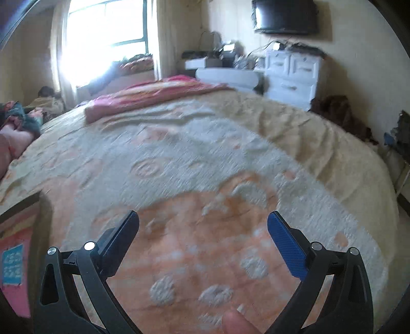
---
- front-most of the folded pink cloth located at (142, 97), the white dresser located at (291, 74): folded pink cloth
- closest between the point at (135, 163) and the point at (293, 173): point at (293, 173)
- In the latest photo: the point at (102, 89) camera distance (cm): 190.4
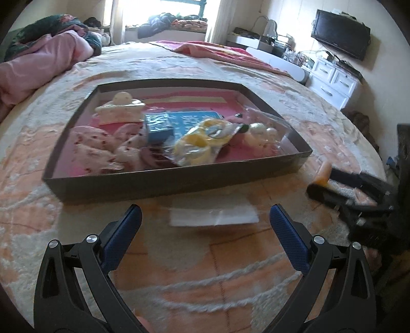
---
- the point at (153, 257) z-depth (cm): 9.7
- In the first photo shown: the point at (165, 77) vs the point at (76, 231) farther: point at (165, 77)
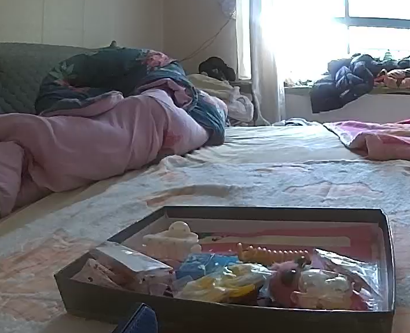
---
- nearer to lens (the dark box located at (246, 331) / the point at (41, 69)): dark box located at (246, 331)
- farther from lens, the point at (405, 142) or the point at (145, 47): point at (145, 47)
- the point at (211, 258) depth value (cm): 34.6
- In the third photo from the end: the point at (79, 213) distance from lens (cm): 16.9
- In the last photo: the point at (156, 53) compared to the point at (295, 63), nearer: point at (156, 53)
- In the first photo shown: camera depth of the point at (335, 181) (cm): 20.3
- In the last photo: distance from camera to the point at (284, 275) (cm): 27.7
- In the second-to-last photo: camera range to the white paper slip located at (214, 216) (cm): 11.3
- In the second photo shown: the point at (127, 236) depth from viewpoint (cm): 8.2
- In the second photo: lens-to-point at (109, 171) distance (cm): 10.7
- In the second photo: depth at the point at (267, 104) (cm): 25.0
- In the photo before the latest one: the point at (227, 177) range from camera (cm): 14.2
